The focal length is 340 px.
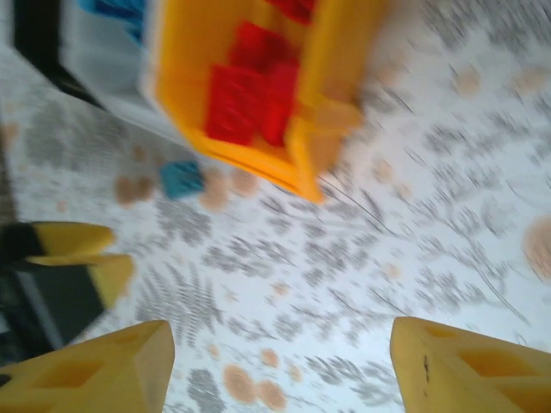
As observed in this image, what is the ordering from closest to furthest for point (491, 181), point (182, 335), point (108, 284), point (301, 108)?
point (301, 108) → point (491, 181) → point (108, 284) → point (182, 335)

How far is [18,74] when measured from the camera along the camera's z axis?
52.1cm

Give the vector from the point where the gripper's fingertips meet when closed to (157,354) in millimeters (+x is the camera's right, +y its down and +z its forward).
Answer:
(-31, 1, -11)

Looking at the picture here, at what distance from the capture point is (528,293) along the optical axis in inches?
7.32

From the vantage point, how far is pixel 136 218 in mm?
392

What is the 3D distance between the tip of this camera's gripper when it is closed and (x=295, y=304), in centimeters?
19.1

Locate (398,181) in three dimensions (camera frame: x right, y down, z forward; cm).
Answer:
(7.8, -1.6, 21.8)

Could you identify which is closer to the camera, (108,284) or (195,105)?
(108,284)

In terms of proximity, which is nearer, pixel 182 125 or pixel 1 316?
pixel 1 316

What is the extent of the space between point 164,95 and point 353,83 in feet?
0.417

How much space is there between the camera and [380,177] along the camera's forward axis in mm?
224

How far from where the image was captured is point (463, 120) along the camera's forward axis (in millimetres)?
192

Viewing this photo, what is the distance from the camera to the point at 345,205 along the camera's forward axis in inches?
9.49

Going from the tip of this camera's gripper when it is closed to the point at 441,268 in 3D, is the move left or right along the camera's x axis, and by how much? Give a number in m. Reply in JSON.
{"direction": "right", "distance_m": 0.101}

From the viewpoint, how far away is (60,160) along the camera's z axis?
480mm

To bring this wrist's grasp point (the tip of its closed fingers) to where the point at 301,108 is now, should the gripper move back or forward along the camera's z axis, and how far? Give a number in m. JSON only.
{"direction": "forward", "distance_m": 0.072}

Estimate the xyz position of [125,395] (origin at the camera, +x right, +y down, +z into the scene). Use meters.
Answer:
(-0.031, 0.038, 0.067)

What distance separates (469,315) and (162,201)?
11.67 inches

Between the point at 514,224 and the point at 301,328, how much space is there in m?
0.172

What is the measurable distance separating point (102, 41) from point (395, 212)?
293 millimetres

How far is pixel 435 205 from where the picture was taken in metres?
0.207

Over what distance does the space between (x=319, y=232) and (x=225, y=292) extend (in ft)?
0.403

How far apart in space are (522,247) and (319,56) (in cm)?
15.2

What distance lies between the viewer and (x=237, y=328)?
12.66 inches

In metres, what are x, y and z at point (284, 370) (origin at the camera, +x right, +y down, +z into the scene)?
(0.006, 0.145, 0.295)

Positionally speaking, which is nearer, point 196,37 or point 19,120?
point 196,37

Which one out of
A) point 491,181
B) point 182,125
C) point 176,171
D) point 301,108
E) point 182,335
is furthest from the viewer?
point 182,335
